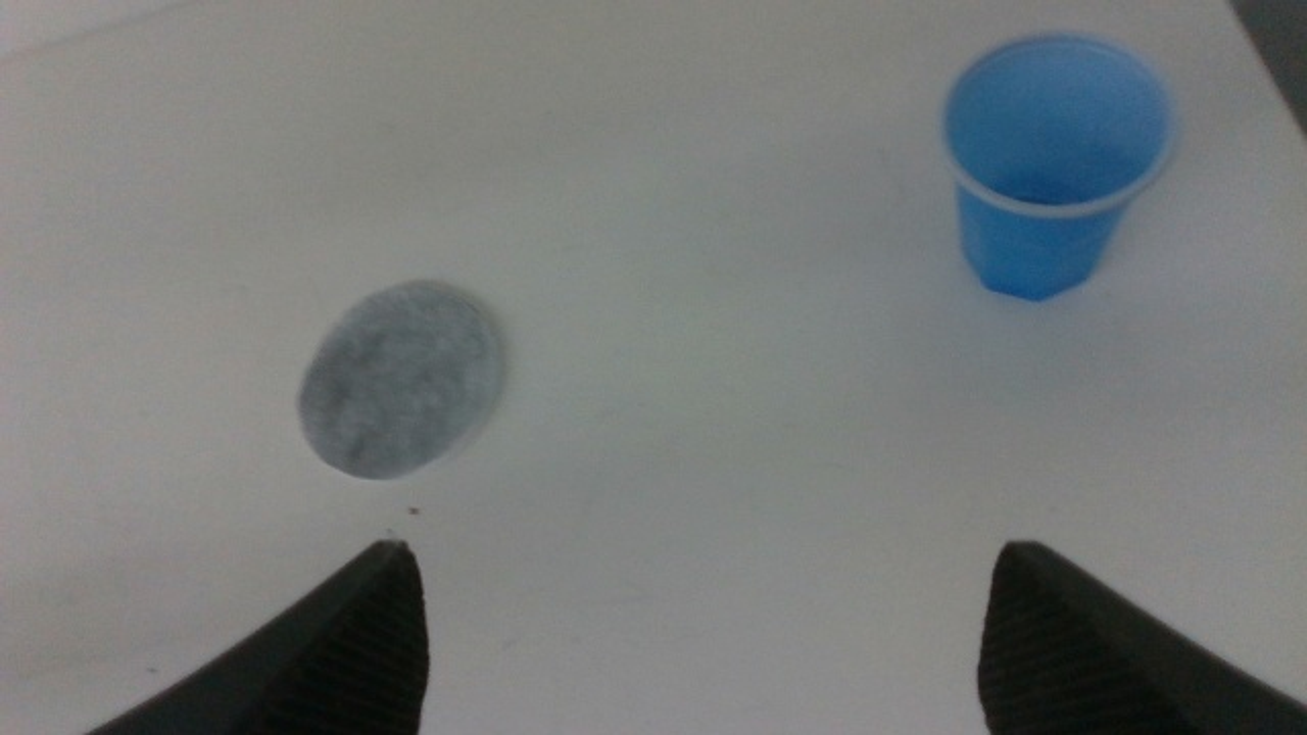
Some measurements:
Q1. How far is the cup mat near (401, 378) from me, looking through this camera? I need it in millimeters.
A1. Somewhere near 393 millimeters.

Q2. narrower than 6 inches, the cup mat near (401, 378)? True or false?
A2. true

